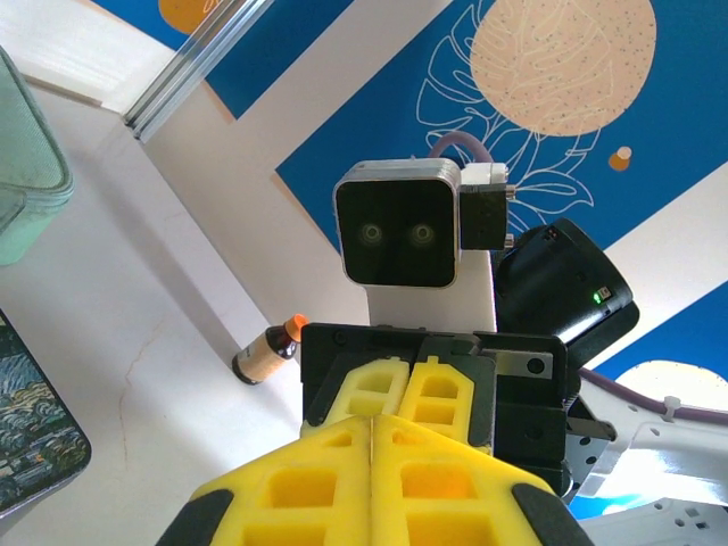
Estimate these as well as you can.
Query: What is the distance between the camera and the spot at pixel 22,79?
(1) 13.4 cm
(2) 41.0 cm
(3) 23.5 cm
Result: (2)
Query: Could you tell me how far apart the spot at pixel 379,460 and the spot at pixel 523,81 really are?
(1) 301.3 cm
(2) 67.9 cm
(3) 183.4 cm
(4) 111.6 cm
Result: (2)
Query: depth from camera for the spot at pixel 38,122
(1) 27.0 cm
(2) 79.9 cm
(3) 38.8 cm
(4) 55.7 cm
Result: (3)
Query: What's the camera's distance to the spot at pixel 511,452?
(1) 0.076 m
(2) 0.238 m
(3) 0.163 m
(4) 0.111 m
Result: (3)
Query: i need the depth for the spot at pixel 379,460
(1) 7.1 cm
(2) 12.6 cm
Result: (1)
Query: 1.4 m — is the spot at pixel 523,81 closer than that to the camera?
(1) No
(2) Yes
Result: (2)
